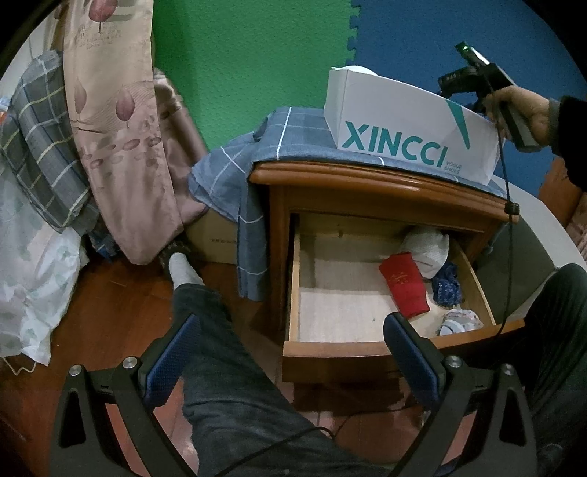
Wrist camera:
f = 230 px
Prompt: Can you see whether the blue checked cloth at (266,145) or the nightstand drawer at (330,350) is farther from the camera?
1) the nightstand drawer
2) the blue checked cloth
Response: 2) the blue checked cloth

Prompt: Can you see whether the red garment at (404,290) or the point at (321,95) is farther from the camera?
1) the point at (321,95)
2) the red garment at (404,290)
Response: 1) the point at (321,95)

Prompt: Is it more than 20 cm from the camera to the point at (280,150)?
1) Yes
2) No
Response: 1) Yes

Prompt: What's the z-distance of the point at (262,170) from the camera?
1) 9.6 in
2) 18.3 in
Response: 1) 9.6 in

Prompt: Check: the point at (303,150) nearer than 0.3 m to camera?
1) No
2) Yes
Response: 2) Yes

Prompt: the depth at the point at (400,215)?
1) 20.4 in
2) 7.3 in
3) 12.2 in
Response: 3) 12.2 in

